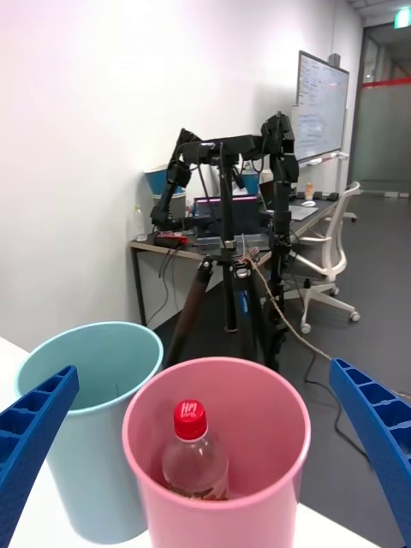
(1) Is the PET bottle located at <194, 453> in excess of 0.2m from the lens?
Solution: yes
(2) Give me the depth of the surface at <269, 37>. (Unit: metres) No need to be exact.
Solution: approximately 2.9m
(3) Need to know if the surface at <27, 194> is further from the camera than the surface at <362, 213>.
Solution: no
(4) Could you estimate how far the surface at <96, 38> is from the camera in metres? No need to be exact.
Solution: approximately 1.5m
